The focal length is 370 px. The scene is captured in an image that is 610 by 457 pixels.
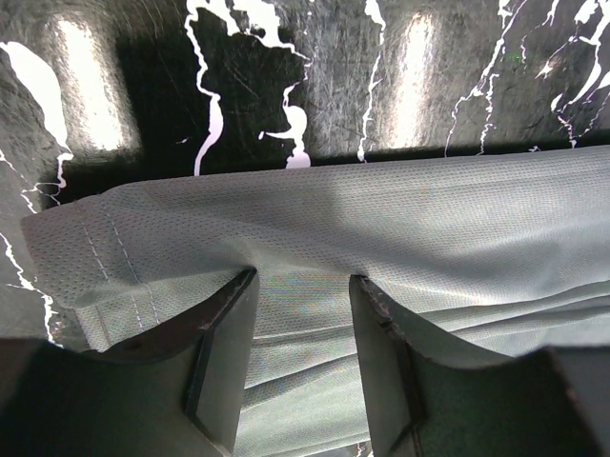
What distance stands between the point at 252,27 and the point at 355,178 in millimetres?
58

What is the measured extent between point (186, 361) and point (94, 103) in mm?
77

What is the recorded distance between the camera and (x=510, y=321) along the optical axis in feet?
0.689

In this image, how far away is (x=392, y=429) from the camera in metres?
0.082

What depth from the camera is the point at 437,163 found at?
13.8 centimetres

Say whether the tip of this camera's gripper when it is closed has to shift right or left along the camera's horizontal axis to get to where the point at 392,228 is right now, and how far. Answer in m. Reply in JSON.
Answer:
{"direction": "right", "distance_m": 0.035}

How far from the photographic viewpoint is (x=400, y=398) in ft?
0.250

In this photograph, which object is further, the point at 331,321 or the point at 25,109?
the point at 331,321

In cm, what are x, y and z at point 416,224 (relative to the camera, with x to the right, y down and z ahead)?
(4.3, -0.3, 14.6)

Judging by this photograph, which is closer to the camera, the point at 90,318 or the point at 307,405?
the point at 90,318

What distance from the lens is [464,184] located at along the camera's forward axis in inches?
5.64

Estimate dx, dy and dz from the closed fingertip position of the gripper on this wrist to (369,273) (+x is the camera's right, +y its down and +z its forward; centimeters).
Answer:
(2.7, -0.3, -0.3)

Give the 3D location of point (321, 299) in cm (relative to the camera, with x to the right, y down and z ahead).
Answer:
(0.6, 2.9, 15.7)

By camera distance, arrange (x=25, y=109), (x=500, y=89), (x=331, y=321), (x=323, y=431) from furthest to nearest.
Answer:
(x=323, y=431) → (x=331, y=321) → (x=500, y=89) → (x=25, y=109)

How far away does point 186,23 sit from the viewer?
0.095 meters

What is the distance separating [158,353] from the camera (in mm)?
65

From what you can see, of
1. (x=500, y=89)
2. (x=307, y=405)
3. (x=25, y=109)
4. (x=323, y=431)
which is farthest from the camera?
(x=323, y=431)

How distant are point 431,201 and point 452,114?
0.032m

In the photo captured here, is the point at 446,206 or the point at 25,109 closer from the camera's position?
the point at 25,109

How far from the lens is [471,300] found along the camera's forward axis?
17.3 centimetres

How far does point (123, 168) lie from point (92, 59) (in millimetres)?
31

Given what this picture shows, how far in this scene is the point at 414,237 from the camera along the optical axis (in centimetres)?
14.9

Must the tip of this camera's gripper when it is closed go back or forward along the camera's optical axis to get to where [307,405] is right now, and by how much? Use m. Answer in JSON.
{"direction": "forward", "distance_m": 0.066}

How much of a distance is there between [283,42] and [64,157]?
0.233 feet

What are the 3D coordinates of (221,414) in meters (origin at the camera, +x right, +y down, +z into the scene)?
(-0.022, 0.047, 0.094)

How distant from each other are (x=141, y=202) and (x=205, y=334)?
0.177 feet

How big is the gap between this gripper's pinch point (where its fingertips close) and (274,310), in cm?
1.8
